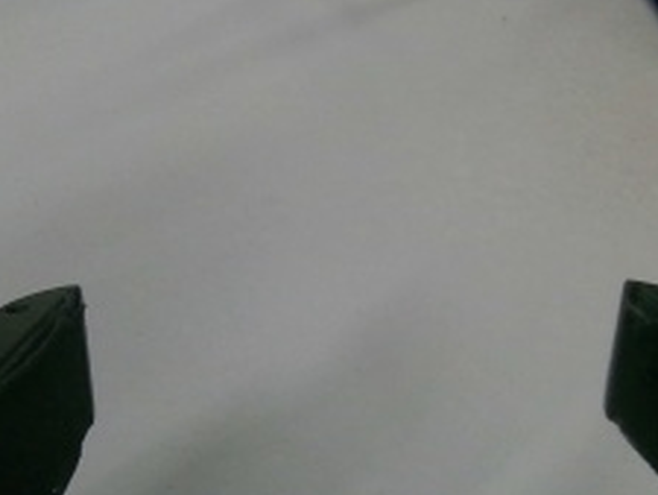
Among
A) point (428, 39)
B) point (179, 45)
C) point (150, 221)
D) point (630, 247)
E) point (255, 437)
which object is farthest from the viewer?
point (428, 39)

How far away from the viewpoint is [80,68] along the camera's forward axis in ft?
0.651

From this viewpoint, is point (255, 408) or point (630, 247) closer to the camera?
point (255, 408)

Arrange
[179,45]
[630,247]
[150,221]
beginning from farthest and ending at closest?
[179,45] → [630,247] → [150,221]

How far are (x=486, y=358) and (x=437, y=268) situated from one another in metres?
0.028

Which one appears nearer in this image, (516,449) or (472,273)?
(516,449)

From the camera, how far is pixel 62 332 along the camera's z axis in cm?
8.1

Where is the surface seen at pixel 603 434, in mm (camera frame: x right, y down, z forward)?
(64, 44, 151)

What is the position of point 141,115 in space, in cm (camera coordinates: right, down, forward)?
(-5.7, -4.0, 19.0)

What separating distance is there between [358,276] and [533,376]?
0.050 metres

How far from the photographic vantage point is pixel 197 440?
134 millimetres

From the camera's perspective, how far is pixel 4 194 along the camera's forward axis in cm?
16.4

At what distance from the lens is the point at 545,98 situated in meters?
0.225

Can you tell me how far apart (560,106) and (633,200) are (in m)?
0.043

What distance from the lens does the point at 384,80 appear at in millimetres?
218

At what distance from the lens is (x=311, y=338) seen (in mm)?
154

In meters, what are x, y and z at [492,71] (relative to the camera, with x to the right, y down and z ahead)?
(0.057, -0.061, 0.230)

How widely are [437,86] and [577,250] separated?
7.4 cm

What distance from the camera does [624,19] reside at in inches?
10.42

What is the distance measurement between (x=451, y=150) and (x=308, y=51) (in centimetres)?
6.2

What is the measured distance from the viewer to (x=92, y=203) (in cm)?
16.7

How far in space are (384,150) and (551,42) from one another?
95mm

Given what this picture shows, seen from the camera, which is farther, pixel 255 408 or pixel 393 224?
pixel 393 224
